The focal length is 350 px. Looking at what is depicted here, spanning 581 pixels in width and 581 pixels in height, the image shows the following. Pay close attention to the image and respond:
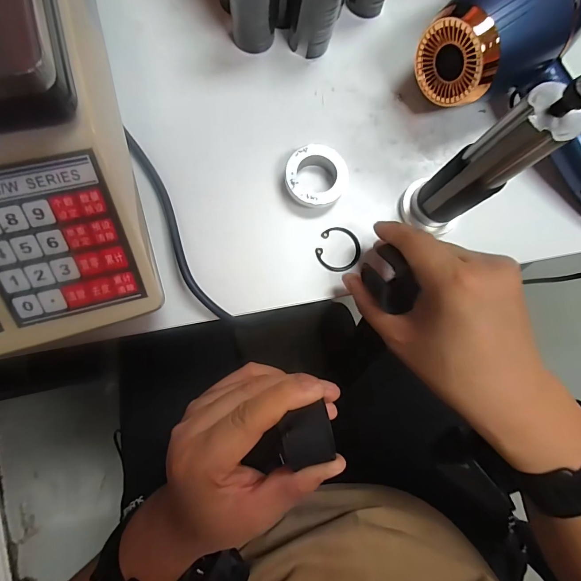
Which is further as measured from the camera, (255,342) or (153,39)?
(255,342)

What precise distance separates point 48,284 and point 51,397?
38.42 inches

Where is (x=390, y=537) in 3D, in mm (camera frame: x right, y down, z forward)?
(79, 195, 280)

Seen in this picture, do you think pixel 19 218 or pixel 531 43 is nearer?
pixel 19 218

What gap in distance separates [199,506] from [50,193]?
0.625 feet

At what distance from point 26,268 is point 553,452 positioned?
0.321m

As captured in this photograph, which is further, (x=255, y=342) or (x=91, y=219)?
(x=255, y=342)

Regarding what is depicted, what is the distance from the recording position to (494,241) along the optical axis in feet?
1.162

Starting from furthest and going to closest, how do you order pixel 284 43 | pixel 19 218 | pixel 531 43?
1. pixel 284 43
2. pixel 531 43
3. pixel 19 218

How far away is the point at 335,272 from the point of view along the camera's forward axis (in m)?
0.283

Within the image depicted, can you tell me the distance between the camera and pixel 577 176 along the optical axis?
0.290 metres

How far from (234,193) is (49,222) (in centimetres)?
13.3

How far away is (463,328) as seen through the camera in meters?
0.194

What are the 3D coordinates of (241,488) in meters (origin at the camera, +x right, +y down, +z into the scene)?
(-0.029, 0.116, 0.207)

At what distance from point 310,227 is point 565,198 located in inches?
8.82

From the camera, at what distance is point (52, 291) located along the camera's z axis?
21.0 cm

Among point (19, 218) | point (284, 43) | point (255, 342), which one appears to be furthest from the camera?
point (255, 342)

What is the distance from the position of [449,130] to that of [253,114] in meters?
0.170

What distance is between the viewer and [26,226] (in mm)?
193

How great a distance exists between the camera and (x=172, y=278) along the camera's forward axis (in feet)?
0.892

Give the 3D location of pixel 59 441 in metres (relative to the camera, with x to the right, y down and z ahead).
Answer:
(-0.625, 0.409, 0.958)

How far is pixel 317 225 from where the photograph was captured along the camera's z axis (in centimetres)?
28.9

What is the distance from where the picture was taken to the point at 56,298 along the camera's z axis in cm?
21.1
